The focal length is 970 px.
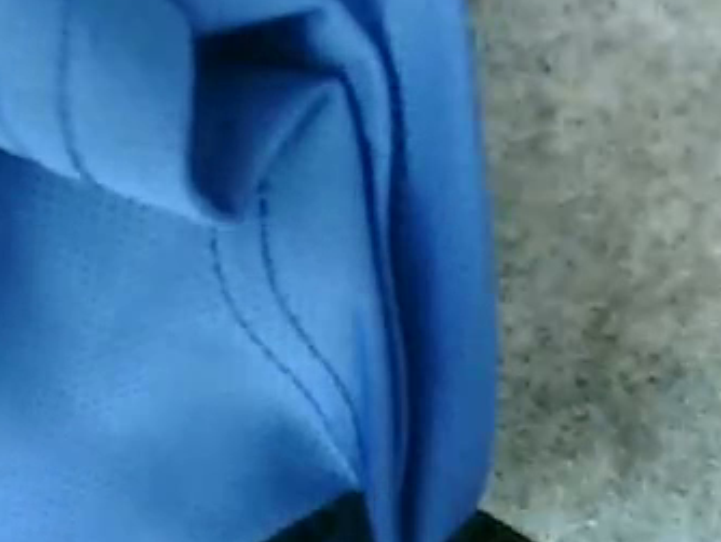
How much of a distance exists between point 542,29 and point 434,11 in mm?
18

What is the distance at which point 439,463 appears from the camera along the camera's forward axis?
0.120m

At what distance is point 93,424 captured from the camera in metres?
0.123

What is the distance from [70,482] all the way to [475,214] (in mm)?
62

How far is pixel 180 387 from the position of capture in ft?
0.400

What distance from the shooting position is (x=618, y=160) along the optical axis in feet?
0.394

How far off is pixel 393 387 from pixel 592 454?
0.126 ft

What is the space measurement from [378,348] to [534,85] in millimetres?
36

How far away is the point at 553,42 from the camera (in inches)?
4.47

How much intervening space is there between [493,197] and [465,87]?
0.070ft

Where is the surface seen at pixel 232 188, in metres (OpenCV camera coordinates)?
(-0.013, -0.008, 0.101)

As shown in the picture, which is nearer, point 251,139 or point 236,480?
point 251,139

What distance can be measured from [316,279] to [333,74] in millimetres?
23

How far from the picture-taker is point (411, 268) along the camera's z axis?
11.3 cm

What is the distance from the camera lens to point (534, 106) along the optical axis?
0.117m

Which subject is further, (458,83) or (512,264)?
(512,264)

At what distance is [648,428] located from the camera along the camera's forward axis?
13.7 centimetres

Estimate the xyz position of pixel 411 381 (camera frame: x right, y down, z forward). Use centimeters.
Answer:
(0.6, 1.3, 11.8)

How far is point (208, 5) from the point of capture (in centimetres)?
9.8

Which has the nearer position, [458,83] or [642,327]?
[458,83]

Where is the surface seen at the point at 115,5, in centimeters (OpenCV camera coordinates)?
(-2.2, -2.4, 9.6)
